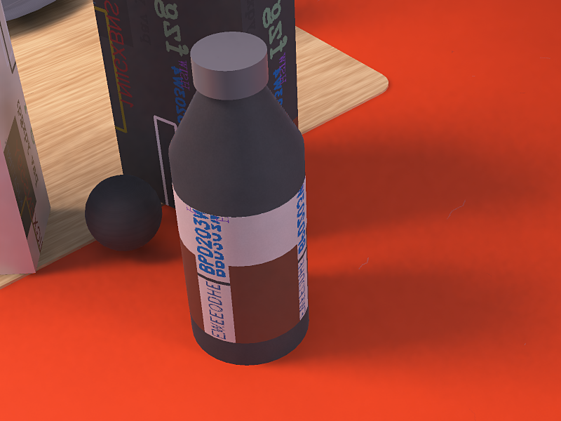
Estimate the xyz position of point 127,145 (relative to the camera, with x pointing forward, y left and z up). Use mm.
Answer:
(538, 84, 35)

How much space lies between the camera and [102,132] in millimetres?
606

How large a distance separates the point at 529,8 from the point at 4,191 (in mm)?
414

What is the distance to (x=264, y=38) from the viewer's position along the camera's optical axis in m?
0.454

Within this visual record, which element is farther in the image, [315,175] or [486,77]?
[486,77]

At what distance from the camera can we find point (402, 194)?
0.551m

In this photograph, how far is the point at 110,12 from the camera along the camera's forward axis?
48.5 cm

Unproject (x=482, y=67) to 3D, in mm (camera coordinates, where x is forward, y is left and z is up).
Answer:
(651, -133, 95)

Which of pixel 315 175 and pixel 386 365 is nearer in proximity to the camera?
pixel 386 365

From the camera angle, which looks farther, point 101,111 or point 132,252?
point 101,111

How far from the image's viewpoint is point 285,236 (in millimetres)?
417

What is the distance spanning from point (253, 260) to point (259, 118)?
0.064 m

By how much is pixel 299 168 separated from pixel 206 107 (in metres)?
0.047

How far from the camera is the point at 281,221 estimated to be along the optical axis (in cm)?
41.0

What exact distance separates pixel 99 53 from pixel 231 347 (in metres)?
0.303

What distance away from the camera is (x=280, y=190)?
1.314ft

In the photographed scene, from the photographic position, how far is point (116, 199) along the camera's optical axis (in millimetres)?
494

